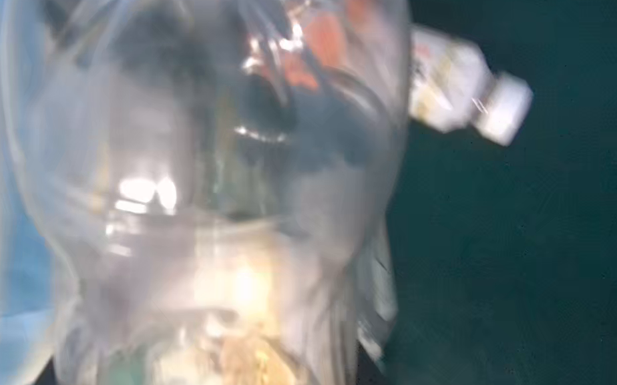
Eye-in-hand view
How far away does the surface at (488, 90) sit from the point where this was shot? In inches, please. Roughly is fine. 13 inches.
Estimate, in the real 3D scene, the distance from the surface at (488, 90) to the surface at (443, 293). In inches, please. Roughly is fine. 5 inches.
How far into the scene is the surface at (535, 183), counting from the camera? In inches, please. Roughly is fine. 14 inches.
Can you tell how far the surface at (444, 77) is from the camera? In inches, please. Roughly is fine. 13 inches.
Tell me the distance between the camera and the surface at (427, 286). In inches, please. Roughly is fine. 15 inches.
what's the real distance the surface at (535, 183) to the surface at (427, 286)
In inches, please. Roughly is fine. 4 inches.
